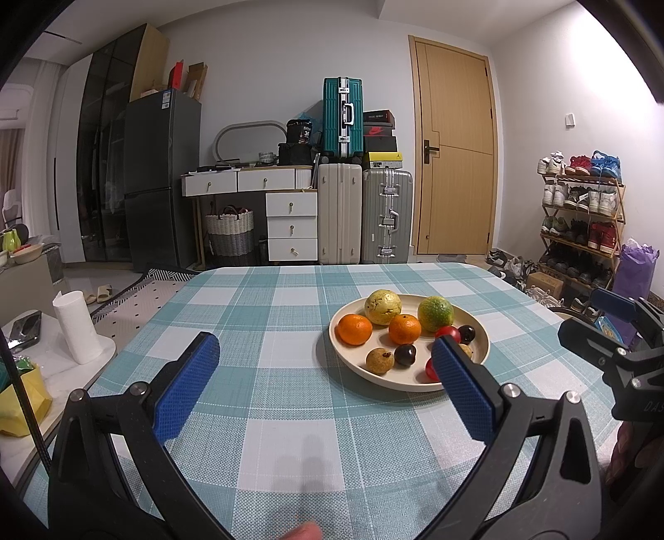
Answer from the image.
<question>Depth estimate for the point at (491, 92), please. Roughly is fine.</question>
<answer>1.8 metres</answer>
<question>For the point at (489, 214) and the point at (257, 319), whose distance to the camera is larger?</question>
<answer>the point at (489, 214)</answer>
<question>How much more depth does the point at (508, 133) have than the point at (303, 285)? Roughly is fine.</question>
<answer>1.4 metres</answer>
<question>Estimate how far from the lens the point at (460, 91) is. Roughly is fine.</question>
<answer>1.8 metres</answer>
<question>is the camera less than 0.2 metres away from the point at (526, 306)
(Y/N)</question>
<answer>N</answer>
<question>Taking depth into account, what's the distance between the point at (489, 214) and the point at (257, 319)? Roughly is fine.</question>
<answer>2.6 metres</answer>
